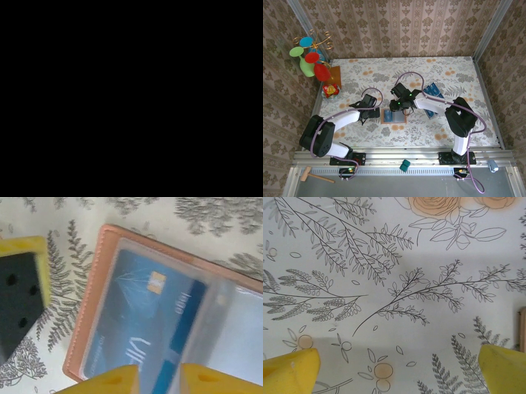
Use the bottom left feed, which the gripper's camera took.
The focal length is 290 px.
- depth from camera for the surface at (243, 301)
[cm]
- About 13.9 cm.
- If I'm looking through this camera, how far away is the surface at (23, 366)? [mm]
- About 228 mm.
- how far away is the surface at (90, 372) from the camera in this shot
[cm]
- About 19.0 cm.
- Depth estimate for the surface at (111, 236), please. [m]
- About 0.173 m.
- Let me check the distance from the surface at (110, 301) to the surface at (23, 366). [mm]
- About 100 mm.
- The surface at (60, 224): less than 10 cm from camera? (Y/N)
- N.
